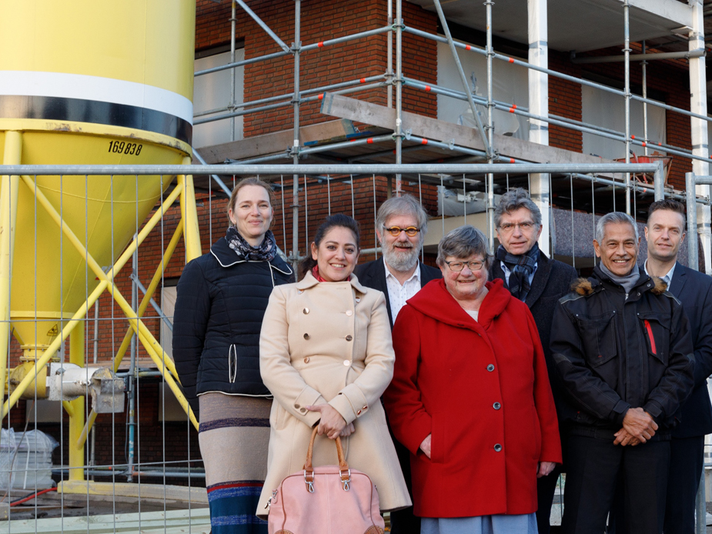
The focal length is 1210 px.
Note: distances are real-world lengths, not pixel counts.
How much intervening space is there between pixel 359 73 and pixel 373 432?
9031 millimetres

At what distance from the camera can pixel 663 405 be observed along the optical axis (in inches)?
194

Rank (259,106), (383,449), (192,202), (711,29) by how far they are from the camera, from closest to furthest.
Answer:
(383,449) → (192,202) → (259,106) → (711,29)

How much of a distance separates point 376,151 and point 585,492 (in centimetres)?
709

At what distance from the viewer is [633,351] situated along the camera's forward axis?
16.4ft

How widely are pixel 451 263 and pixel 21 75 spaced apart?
16.7 ft

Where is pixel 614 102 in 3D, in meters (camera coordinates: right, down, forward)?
(3.46, -2.21, 16.01)

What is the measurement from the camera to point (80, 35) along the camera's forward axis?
8.98m

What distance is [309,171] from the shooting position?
5575 millimetres

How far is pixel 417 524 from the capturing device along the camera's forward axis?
16.9ft

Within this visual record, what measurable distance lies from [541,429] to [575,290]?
2.09 ft

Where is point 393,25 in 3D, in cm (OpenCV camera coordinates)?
(35, -221, 1114)

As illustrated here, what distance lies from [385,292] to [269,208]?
0.61m

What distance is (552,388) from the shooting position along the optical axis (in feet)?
16.9

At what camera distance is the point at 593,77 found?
52.5 ft

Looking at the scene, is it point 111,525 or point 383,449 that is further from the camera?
point 111,525

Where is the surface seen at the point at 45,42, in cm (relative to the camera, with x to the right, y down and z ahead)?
(-220, -159, 891)

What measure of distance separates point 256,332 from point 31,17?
4.83 meters

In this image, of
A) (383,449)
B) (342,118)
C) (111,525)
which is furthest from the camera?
(342,118)

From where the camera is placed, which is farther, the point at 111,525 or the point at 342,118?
the point at 342,118

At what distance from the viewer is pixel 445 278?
16.0 ft

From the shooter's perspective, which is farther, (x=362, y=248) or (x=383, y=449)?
(x=362, y=248)

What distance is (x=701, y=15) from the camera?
1477 centimetres
